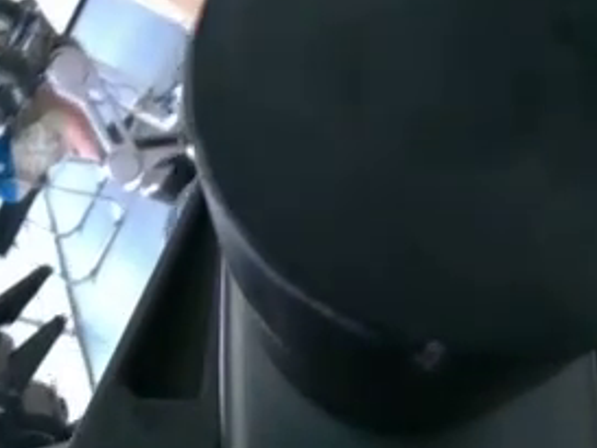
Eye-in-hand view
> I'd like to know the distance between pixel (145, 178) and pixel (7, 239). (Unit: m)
1.081
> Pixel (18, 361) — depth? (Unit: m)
0.592
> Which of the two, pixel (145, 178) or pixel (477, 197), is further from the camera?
pixel (145, 178)
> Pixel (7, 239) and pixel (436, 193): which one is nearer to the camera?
pixel (436, 193)
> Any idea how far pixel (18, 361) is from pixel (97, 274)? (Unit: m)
2.539
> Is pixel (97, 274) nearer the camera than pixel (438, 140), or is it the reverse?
pixel (438, 140)
